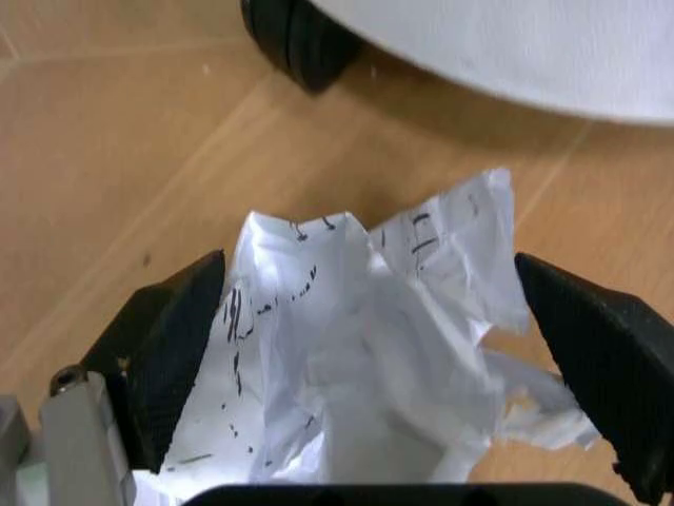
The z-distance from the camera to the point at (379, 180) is 0.169 meters.
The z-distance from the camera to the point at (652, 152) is 0.156 meters.
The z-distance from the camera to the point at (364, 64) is 0.185 meters.
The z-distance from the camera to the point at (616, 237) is 0.150 meters.
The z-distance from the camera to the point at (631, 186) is 0.154 meters.
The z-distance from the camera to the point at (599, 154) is 0.159 meters.
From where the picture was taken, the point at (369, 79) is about 0.183 meters away.
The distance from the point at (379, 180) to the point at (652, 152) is 0.127 meters.
